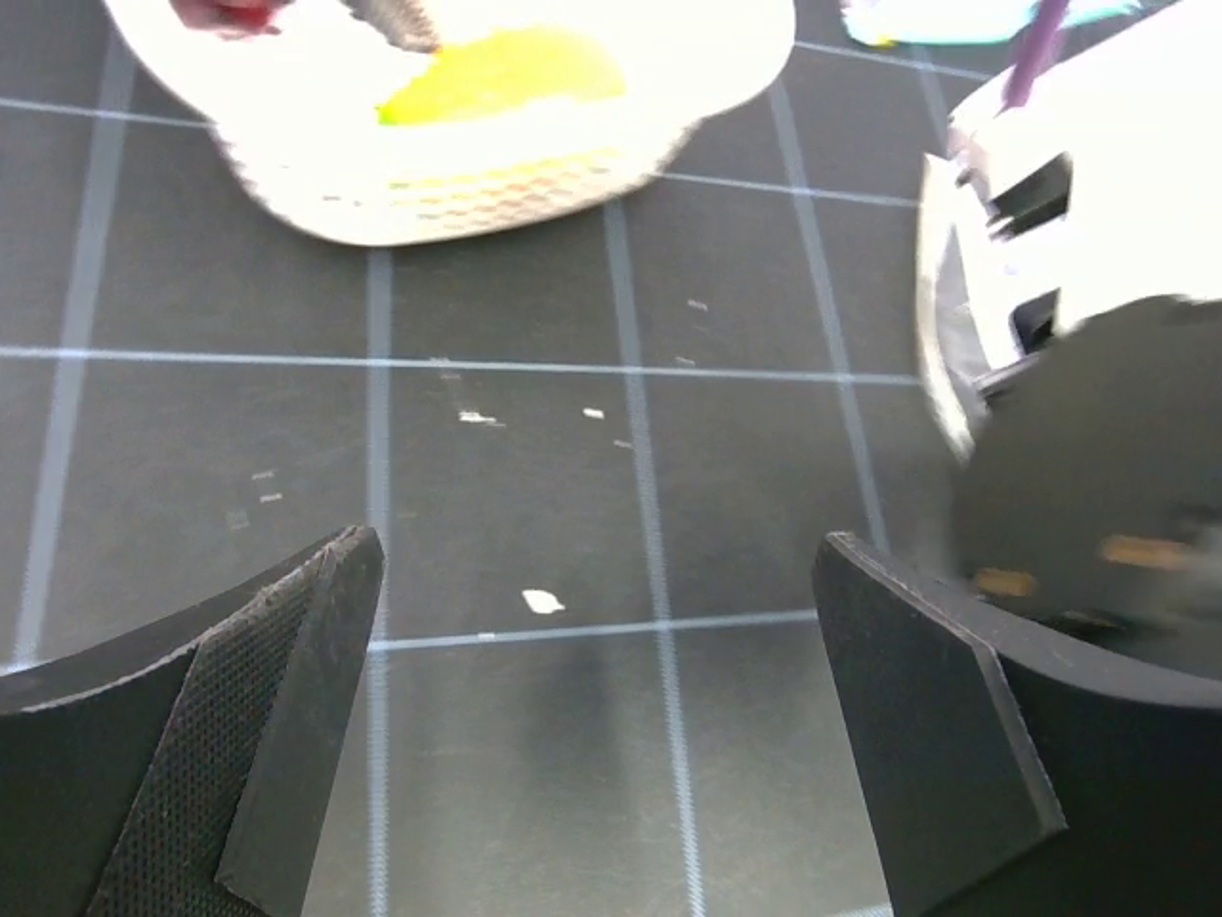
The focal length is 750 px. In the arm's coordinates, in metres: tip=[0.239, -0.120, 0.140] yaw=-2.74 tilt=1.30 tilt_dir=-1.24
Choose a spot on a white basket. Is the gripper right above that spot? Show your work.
White basket: pixel (464, 191)
Where the gripper would land: (503, 657)
Offset right in the image ~ -0.030 m
Offset up in the image ~ 0.157 m
Image right, in the arm's axes = (cos(yaw), sin(yaw)) = (cos(-2.74), sin(-2.74)) = (-0.920, -0.391)
Image up, in the arm's axes = (-sin(yaw), cos(yaw)) = (0.391, -0.920)
Move = offset right * image right + offset up * image up = -0.030 * (-0.920, -0.391) + 0.157 * (0.391, -0.920) = (0.089, -0.133) m
Target = tip + move = (0.239, -0.120) + (0.089, -0.133) = (0.328, -0.253) m
Distance to move = sqrt(0.089**2 + (-0.133)**2) = 0.160 m
Lined up (within 0.02 m)? 0.160 >= 0.02, so no
